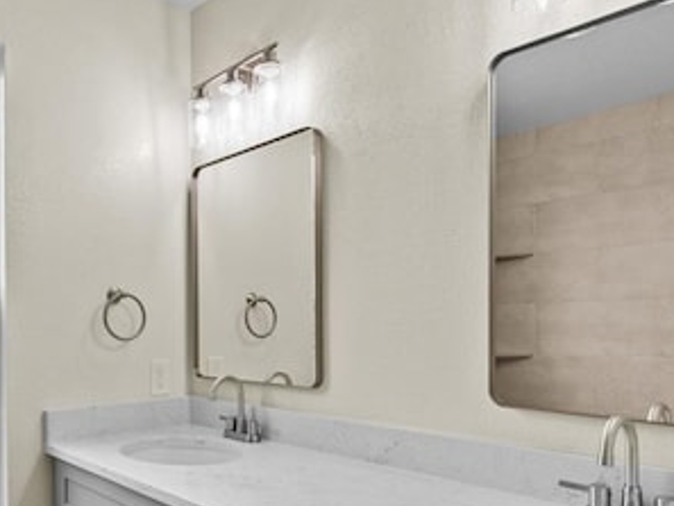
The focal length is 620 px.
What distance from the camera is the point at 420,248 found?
1.72m

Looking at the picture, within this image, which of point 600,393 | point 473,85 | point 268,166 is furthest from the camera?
point 268,166

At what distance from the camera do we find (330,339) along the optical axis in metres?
1.90

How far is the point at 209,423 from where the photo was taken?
218 cm

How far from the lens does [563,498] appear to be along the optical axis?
4.57 ft

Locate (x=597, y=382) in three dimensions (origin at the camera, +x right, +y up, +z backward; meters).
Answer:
(0.53, -0.28, -1.40)

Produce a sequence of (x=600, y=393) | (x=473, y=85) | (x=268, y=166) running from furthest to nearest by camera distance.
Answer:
(x=268, y=166) > (x=473, y=85) > (x=600, y=393)

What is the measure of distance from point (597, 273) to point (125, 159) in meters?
1.57

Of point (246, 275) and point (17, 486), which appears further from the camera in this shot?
point (246, 275)

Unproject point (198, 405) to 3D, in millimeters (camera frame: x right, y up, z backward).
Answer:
(-533, -582, -2252)

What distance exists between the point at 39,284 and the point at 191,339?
630 mm

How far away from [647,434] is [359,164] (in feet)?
3.27

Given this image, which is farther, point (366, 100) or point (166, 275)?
point (166, 275)

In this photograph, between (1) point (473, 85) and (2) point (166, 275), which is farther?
(2) point (166, 275)

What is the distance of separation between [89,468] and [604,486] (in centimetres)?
127

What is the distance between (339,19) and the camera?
1980 mm

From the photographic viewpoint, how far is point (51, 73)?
202cm

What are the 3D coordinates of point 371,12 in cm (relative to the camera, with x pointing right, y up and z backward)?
(7, 67, -190)

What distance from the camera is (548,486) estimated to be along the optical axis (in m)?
1.41

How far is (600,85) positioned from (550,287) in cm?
43

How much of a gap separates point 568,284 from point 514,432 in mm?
360

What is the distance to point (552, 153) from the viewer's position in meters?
1.52

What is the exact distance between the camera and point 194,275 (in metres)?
2.34
